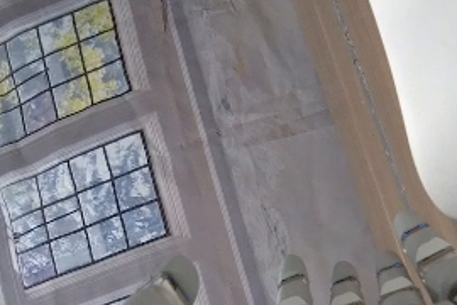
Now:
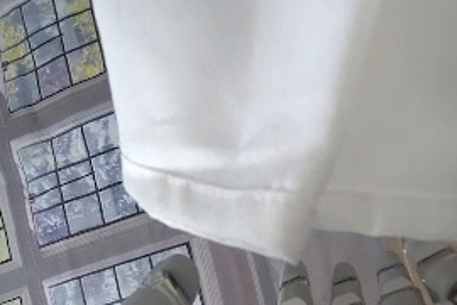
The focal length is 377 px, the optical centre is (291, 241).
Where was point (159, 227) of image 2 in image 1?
[151, 263]
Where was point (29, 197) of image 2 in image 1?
[13, 236]
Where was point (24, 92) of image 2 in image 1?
[8, 128]
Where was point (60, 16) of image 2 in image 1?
[45, 51]
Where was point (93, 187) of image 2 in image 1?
[81, 223]
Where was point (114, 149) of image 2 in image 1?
[102, 184]
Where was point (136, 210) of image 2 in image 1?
[126, 246]
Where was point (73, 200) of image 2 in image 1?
[60, 238]
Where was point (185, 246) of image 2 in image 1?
hidden
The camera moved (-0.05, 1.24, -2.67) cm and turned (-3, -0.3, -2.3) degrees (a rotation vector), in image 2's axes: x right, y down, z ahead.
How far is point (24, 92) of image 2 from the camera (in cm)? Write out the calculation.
In image 1: (8, 128)
Lens distortion: small, but non-square pixels can throw off triangulation
Depth by eye ≈ 65.5 cm
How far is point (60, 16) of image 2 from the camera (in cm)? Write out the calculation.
In image 1: (45, 51)
Lens distortion: small, but non-square pixels can throw off triangulation
Depth by eye ≈ 64.4 cm
